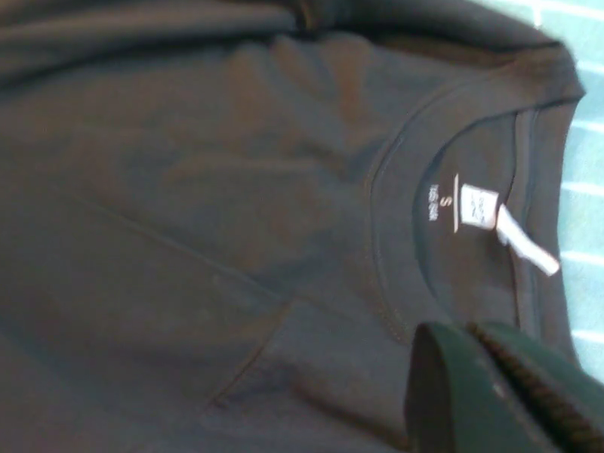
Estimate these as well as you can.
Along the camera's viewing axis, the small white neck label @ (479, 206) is 13.9 in out.
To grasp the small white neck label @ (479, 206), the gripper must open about 0.8 in.
